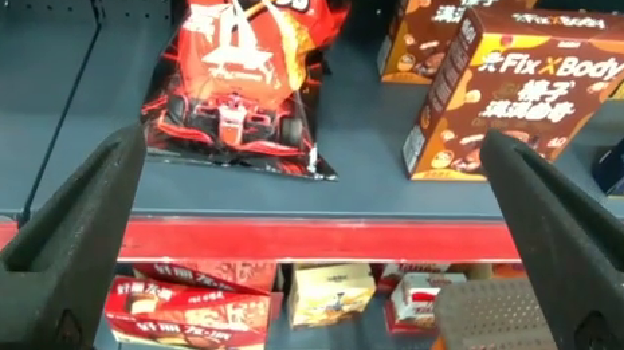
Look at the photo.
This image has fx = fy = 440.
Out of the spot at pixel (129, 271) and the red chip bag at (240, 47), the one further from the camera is the spot at pixel (129, 271).
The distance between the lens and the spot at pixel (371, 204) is 41 cm.
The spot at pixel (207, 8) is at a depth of 34 cm.
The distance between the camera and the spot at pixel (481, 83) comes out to 34 cm.
